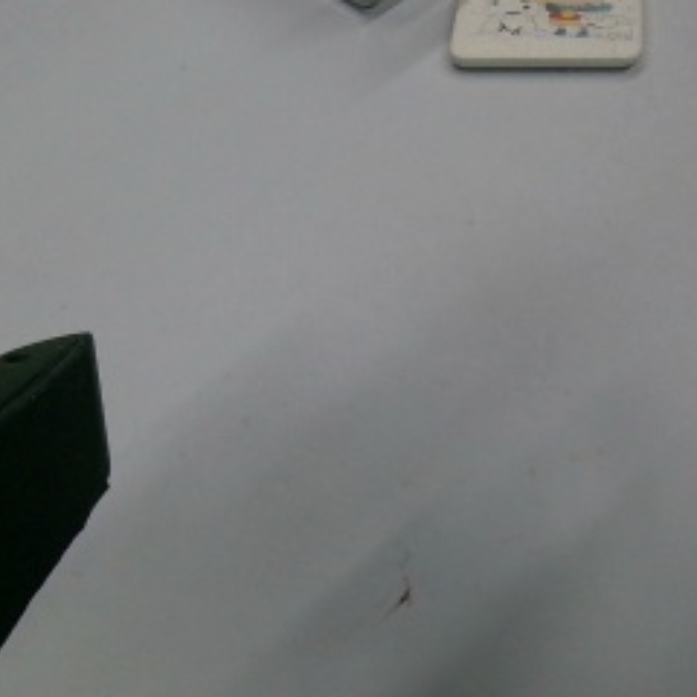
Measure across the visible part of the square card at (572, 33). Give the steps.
Physical size ≈ 5.6 cm
Edge pixels: (454, 33), (640, 33)
Size in pixels = 640 - 454 = 186 px
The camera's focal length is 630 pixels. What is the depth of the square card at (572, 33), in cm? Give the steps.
Depth = focal length · physical size / size in pixels = 630 · 5.6 / 186 = 19.0 cm
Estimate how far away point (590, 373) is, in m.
0.148
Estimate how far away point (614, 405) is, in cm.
14.4
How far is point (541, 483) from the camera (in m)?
0.139
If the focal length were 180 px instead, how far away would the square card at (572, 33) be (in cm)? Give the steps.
Depth = focal length · physical size / size in pixels = 180 · 5.6 / 186 = 5.4 cm
